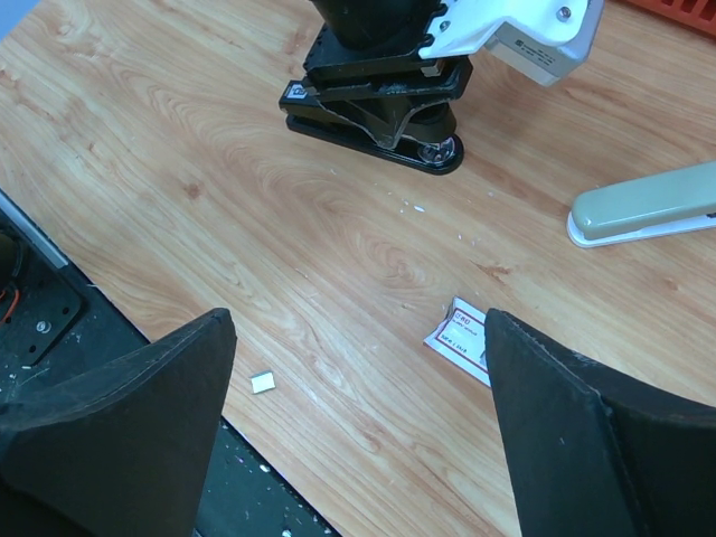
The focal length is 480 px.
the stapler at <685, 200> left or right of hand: Right
